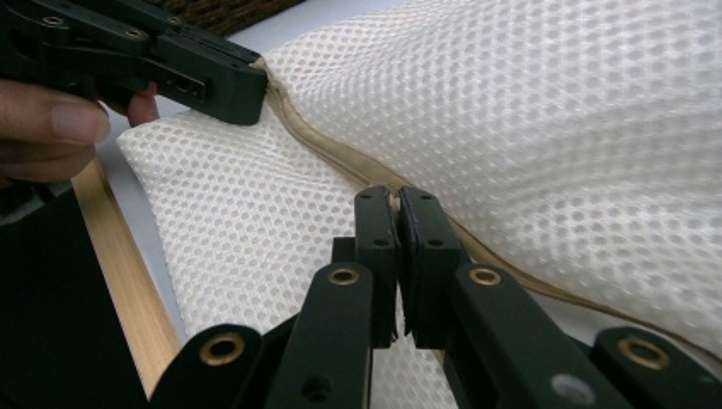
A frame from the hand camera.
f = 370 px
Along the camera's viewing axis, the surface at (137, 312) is 15.8 centimeters out.
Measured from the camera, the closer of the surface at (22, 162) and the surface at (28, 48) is the surface at (28, 48).
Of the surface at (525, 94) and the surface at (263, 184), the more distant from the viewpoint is the surface at (263, 184).
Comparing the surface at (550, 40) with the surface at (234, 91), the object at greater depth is the surface at (234, 91).
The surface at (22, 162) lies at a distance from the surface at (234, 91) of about 10.6 centimeters.
